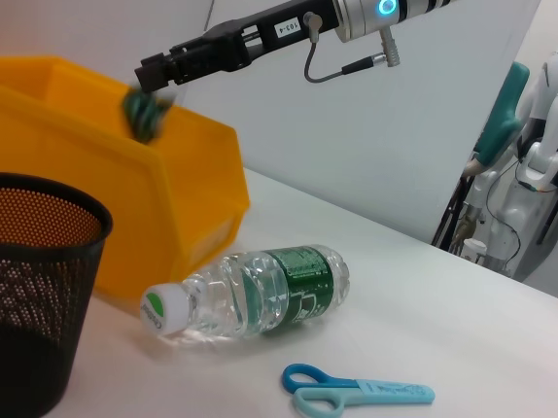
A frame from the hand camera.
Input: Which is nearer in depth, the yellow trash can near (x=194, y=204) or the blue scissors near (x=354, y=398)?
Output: The blue scissors, I think.
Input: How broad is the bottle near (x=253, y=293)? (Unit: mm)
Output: Best guess: 61 millimeters.
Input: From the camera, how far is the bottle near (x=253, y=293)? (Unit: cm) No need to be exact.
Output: 42 centimeters or so.
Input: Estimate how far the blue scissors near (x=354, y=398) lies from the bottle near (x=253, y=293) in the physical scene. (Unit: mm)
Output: Straight line: 99 millimeters.
